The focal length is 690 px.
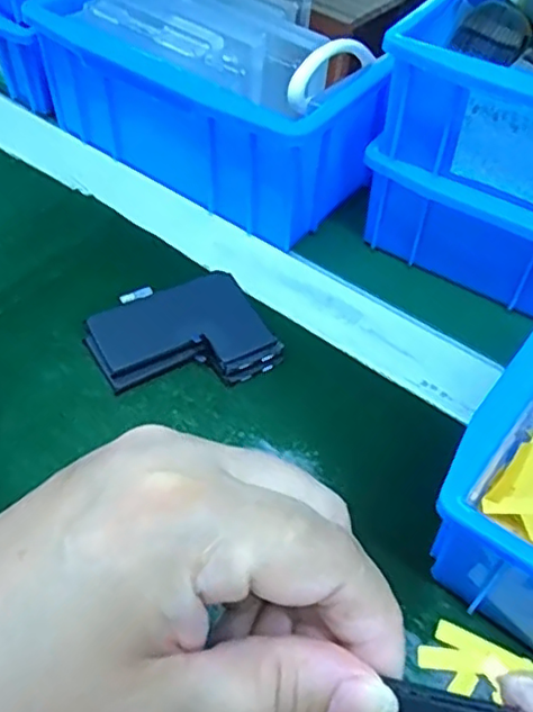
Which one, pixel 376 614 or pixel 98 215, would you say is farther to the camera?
pixel 98 215

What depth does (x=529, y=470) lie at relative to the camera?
0.909 ft

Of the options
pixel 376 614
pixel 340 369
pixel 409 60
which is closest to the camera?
pixel 376 614

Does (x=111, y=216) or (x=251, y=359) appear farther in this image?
(x=111, y=216)

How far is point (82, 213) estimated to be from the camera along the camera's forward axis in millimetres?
388

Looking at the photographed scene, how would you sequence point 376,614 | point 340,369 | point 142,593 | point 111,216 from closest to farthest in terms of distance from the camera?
point 142,593, point 376,614, point 340,369, point 111,216

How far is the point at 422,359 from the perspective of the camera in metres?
0.338

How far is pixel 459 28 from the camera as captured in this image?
1.118ft

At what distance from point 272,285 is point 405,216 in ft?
0.256

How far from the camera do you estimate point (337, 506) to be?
0.539 ft

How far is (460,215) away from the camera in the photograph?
34.0 cm

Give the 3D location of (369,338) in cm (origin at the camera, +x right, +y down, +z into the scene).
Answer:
(5.1, -0.9, 34.3)

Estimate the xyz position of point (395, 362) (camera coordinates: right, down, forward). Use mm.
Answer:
(62, 3, 335)

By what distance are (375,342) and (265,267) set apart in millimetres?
74

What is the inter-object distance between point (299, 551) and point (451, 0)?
29.1 cm

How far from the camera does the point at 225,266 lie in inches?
14.22

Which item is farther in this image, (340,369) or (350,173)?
(350,173)

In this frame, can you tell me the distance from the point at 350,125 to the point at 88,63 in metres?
0.151

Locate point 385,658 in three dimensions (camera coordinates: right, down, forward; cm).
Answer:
(2.6, 6.6, 15.5)

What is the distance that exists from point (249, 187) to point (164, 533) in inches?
10.26

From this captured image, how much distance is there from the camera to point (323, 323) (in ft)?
1.137

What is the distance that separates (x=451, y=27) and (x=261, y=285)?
159 millimetres

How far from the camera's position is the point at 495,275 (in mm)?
351
